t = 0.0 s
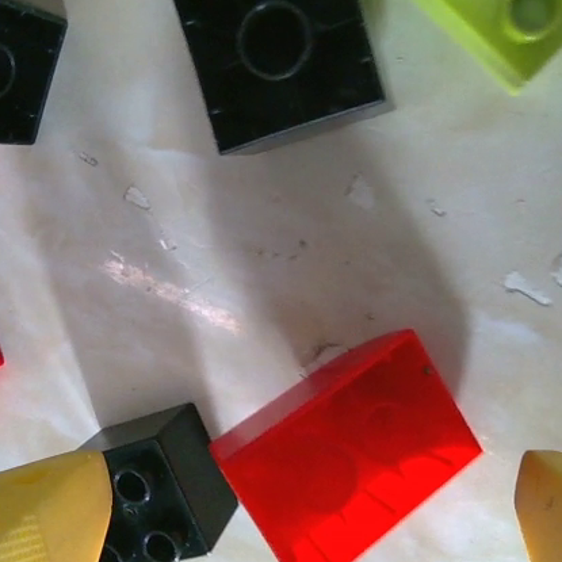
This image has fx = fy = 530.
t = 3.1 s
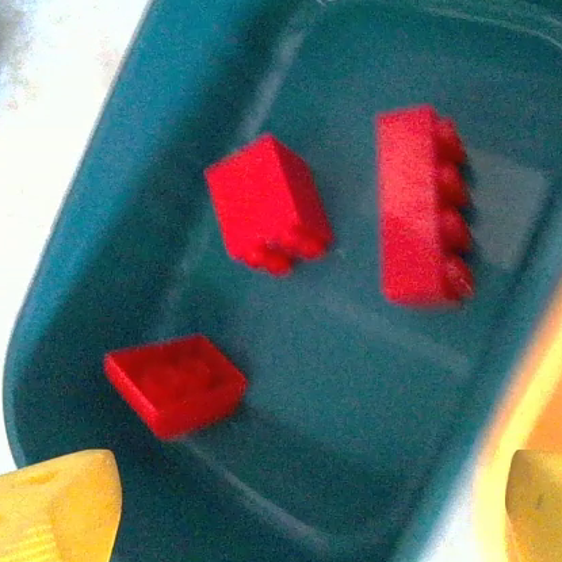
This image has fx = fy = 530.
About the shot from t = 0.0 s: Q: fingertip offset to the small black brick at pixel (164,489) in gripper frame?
left: 1.3 inches; down: 0.9 inches; forward: 0.8 inches
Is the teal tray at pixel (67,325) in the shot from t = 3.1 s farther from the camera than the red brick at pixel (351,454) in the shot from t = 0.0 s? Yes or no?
yes
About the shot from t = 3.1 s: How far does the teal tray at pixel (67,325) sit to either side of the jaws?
left: 3.8 inches
